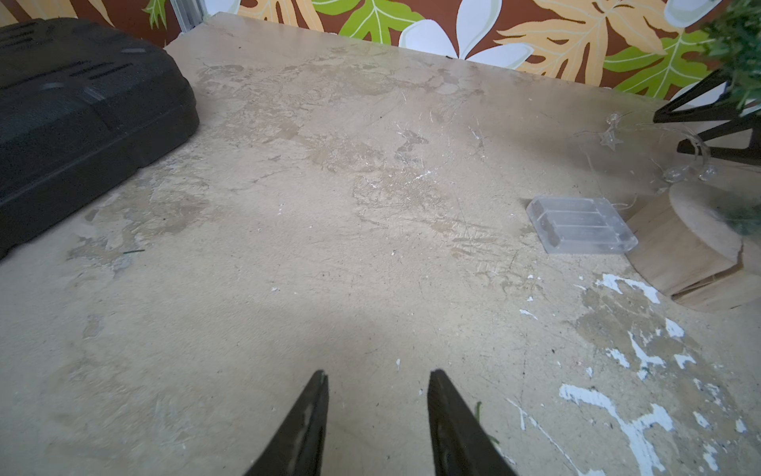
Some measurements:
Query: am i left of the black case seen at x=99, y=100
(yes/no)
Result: no
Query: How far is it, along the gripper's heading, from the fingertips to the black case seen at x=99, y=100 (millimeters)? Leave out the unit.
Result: 143
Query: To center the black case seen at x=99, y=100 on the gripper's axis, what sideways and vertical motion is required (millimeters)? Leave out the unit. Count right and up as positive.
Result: [-195, 83]
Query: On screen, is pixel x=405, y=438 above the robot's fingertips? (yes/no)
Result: no
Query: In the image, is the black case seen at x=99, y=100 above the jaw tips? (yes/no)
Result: yes
